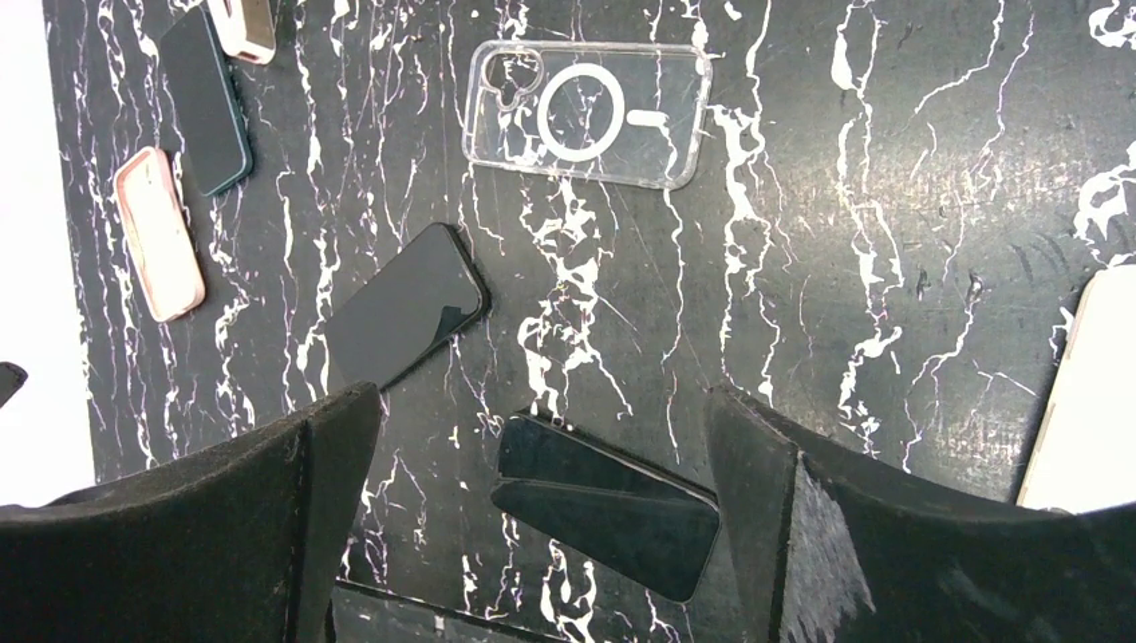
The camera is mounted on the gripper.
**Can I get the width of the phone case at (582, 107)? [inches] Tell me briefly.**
It's about 3.0 inches across.

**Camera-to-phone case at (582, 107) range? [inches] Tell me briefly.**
It's 13.5 inches away.

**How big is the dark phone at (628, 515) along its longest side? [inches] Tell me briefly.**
Maybe 5.6 inches.

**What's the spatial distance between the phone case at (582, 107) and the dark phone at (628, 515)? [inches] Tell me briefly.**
Roughly 9.6 inches in a straight line.

